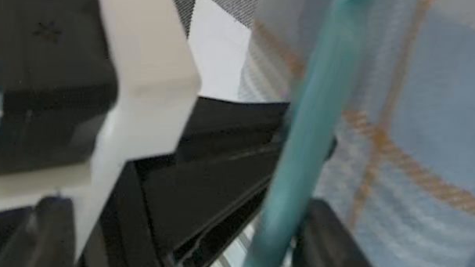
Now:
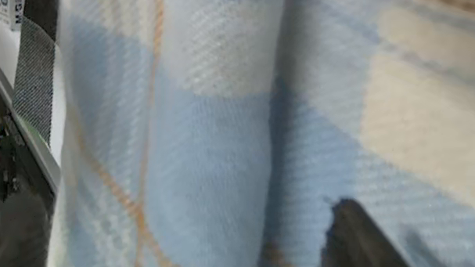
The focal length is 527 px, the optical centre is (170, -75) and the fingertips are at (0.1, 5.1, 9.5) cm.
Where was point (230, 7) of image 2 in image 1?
out of view
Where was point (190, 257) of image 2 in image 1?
[455, 173]
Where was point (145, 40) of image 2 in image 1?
out of view
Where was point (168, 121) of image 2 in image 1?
[447, 61]
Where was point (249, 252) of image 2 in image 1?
out of view
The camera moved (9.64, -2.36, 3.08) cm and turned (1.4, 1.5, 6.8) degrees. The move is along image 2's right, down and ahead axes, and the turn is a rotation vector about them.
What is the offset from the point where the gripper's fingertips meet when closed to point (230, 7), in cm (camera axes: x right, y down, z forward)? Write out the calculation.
Match in image 1: out of view, so can't triangulate
Depth by eye ~ 14.4 cm
Right of the camera = (x - centre x) * depth / focal length = (230 - 170) * 14.4 / 527 = 1.6 cm
Down from the camera = (y - centre y) * depth / focal length = (7 - (-75)) * 14.4 / 527 = 2.2 cm
Offset = (right, down, depth) - fingertips = (1.6, 2.2, 14.4) - (0.1, 5.1, 9.5) = (1.5, -2.9, 4.9) cm
Would the fingertips close on that exact spot? no
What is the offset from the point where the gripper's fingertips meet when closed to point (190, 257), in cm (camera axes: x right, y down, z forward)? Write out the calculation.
Match in image 1: (455, 173)
Lens distortion: small
With the camera's turn undone = (455, 173) rotated by (-1.4, -1.5, -6.8) degrees = (468, 150)
Parallax in x = 468 - 190 = 278 px
Pixels from centre = 468 - 170 = 298 px
Depth = (focal length * move right - pixels from centre * move ahead) / parallax = (527 * 9.64 - 298 * 3.08) / 278 = (5080.28 - 917.84) / 278 = 4162.44 / 278 = 15.0 cm
Right of the camera ~ 0.6 cm
Down from the camera ~ 8.8 cm
Offset = (right, down, depth) - fingertips = (0.6, 8.8, 15.0) - (0.1, 5.1, 9.5) = (0.5, 3.7, 5.5) cm
Would the fingertips close on that exact spot? no
